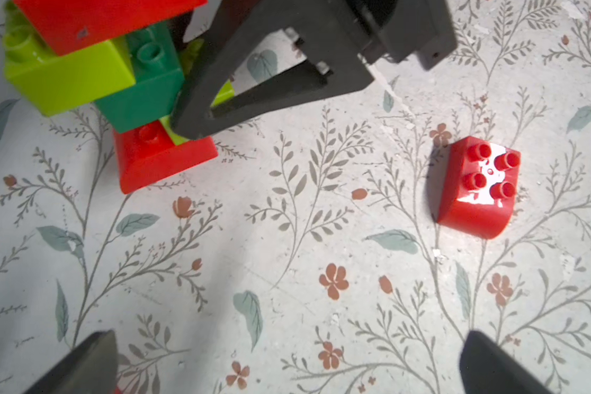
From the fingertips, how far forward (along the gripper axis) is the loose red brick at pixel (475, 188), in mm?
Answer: 100 mm
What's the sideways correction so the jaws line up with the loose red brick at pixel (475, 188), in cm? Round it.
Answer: 10 cm right
